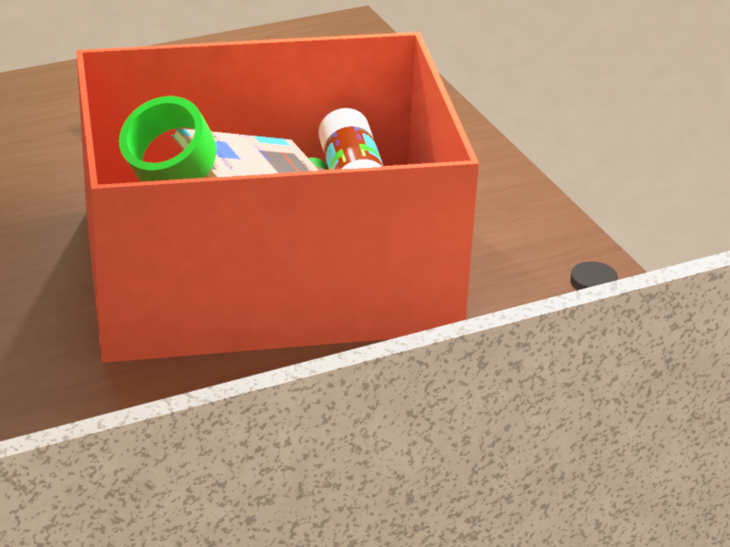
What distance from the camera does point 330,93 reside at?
2.131 metres

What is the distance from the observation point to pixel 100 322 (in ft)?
6.230

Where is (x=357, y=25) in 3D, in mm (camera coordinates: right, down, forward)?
(-11, -359, 2603)

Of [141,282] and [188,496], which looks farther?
[141,282]

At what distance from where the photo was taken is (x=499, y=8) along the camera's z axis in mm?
4749

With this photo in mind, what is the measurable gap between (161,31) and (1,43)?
1.313ft

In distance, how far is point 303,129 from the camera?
2.152m

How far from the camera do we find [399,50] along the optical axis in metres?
2.114

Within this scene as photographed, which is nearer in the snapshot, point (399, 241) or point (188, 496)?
point (188, 496)

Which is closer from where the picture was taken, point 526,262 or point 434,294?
point 434,294

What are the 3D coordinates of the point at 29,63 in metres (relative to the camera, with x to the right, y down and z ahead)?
(-0.822, -0.516, 4.408)

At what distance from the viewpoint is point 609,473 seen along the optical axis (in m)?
1.848

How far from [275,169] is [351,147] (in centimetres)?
9.6

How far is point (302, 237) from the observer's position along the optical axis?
1.884 meters

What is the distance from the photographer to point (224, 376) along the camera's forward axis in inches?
75.49

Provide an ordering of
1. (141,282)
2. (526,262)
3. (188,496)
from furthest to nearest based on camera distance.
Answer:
(526,262)
(141,282)
(188,496)

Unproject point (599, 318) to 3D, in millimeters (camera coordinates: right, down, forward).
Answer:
(223, 43, 1715)

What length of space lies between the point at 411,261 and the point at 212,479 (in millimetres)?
422

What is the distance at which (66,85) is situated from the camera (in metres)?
2.428

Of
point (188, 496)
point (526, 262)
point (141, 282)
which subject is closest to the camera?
point (188, 496)

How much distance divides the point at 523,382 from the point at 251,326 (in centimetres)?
35.5

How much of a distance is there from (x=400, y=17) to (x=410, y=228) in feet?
9.351

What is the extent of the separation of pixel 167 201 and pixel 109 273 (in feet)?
0.340
